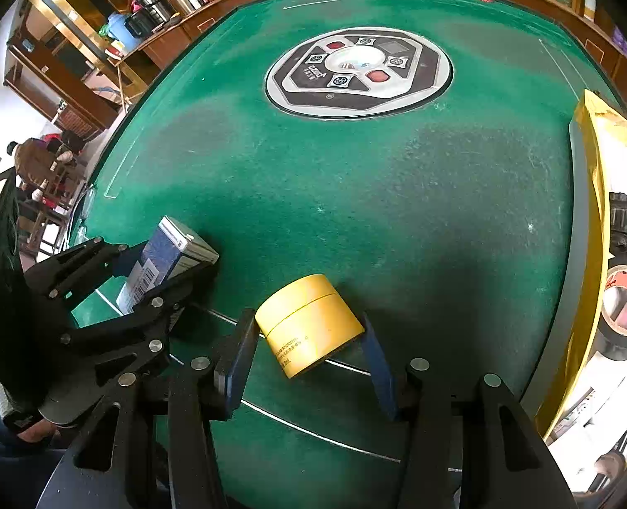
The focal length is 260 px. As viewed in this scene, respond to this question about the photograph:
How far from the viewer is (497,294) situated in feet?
0.364

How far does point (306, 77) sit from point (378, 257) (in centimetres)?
18.7

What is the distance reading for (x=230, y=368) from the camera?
73 millimetres

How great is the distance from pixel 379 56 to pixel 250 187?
0.598ft

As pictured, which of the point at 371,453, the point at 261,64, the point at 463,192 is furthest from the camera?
the point at 261,64

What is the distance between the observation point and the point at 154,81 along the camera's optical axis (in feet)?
1.089

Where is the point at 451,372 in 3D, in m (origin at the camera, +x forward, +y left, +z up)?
(0.107, -0.070, -0.059)

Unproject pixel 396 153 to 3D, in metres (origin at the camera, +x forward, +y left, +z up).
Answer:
(0.152, -0.054, 0.065)

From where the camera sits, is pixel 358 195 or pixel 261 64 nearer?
pixel 358 195

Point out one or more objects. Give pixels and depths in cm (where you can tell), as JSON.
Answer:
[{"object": "yellow round jar", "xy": [309, 330], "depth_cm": 9.2}, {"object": "yellow-rimmed tray", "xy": [590, 216]}]

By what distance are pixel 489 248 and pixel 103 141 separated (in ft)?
11.383

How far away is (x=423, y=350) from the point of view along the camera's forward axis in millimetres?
115

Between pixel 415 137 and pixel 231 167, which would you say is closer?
pixel 415 137

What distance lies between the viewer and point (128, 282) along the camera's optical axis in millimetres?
140

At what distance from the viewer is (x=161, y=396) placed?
60 millimetres

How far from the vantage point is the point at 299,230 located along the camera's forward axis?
0.505 feet

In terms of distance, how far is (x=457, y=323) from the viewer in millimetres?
113

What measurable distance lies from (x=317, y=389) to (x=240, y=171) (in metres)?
0.158
